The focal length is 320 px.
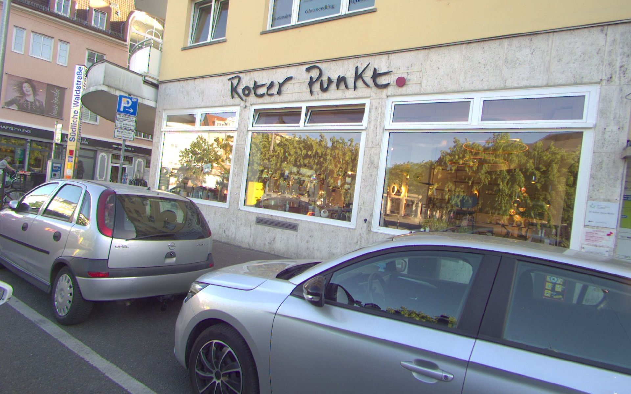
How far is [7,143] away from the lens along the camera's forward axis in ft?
81.4

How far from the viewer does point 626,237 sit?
17.0 feet

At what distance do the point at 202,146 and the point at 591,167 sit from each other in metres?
10.6

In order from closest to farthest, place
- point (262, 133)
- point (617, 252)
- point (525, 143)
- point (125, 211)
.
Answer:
1. point (125, 211)
2. point (617, 252)
3. point (525, 143)
4. point (262, 133)

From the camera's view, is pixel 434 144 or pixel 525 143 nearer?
pixel 525 143

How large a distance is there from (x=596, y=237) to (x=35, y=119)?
29.0m

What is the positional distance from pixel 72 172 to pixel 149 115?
7.35 m

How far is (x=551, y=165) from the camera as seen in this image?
10769mm

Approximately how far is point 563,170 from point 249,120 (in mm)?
7925

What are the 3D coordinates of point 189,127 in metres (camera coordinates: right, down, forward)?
(-4.32, -2.56, 10.95)

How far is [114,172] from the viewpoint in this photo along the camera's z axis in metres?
28.6

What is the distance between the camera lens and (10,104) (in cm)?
2070

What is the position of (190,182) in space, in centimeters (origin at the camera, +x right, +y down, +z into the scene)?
(-386, -70, 989)

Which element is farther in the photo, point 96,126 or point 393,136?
point 96,126

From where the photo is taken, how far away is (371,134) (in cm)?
653

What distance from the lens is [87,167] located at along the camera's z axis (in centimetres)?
2380

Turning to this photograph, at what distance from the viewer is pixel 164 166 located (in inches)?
404

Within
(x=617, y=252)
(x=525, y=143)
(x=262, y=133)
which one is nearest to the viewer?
(x=617, y=252)

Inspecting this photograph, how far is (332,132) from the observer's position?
7.01 metres

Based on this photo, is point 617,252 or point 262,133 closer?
point 617,252

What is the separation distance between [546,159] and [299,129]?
9.03 meters

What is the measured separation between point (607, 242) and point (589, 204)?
0.57 meters

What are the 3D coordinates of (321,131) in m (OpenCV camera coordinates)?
(0.09, -1.59, 7.16)
